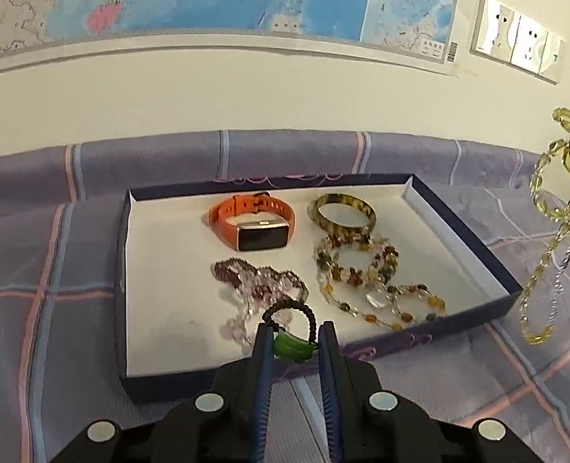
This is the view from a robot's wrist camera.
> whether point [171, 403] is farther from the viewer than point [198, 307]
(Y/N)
N
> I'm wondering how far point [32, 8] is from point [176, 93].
19.2 cm
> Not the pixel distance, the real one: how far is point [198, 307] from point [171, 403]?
7.3 cm
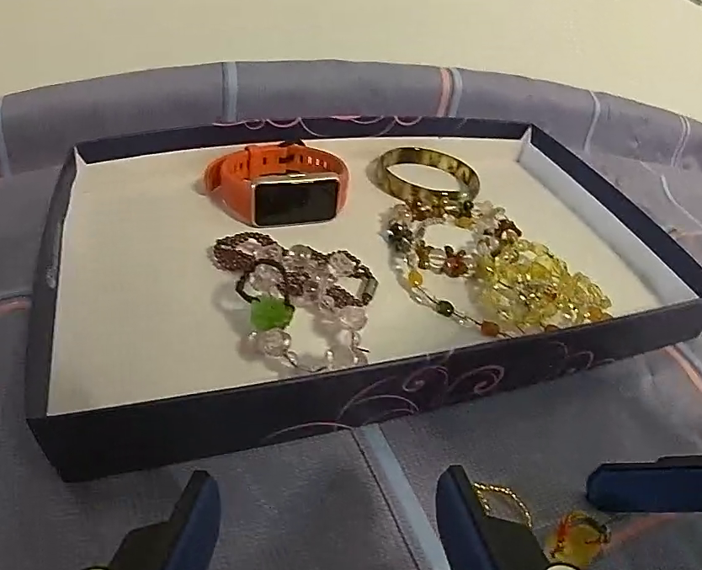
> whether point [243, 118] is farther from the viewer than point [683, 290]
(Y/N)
Y
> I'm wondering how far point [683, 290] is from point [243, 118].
29.4 cm
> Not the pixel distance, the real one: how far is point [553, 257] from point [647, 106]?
37.4 cm
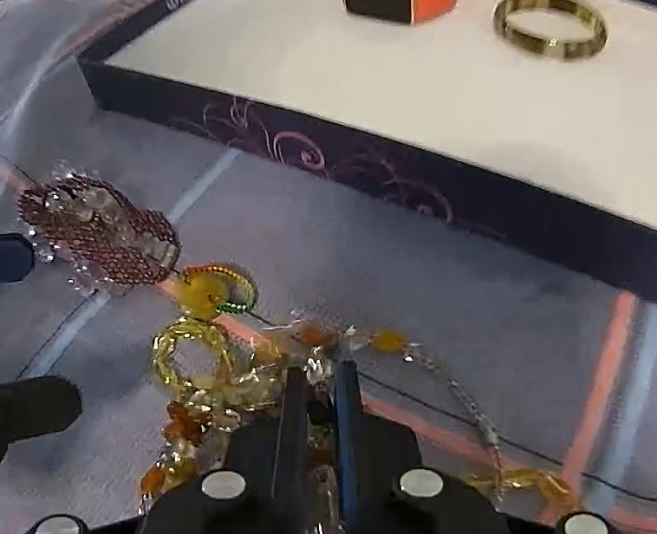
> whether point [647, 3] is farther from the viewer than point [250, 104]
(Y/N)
Y
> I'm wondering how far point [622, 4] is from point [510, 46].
7.9 cm
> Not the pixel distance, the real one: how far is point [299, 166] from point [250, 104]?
3.1 cm
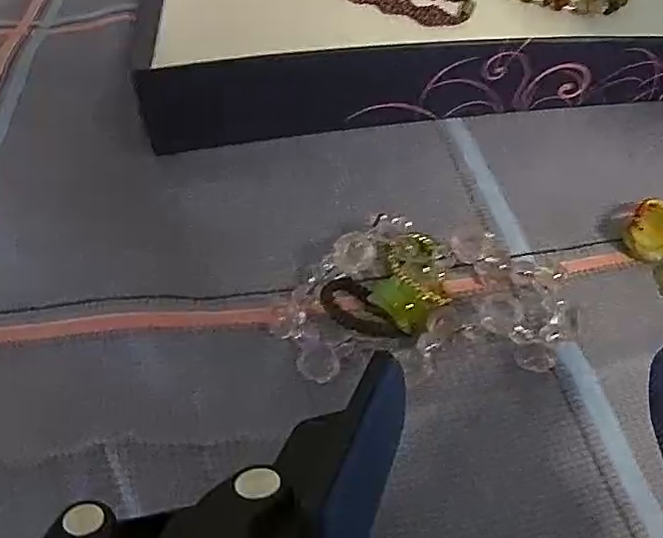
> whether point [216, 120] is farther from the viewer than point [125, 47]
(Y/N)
N
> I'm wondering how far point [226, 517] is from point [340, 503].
1.6 cm
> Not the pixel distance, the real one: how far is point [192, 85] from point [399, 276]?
8.3 cm
